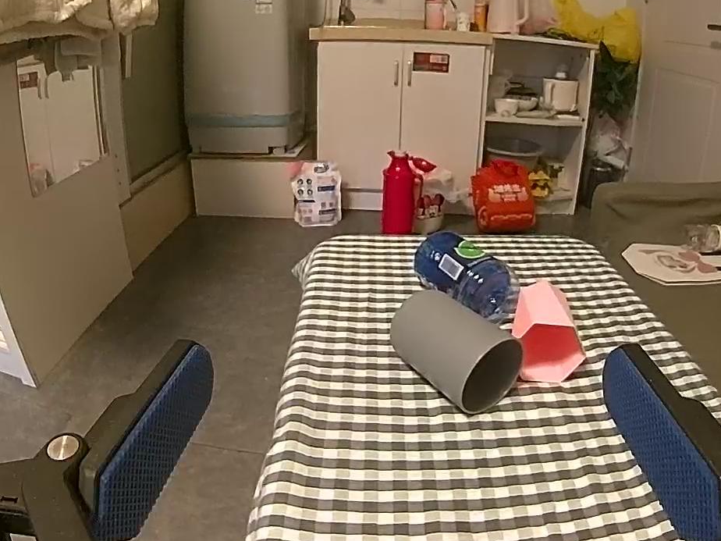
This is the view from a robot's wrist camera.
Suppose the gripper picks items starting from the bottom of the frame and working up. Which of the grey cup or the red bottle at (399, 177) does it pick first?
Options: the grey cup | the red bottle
the grey cup
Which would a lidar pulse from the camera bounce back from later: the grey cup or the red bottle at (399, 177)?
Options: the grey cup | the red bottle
the red bottle
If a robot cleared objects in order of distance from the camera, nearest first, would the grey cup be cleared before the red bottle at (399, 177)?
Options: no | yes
yes
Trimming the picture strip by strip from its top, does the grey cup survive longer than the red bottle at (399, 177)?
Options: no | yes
yes
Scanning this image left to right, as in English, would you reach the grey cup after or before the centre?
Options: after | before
after
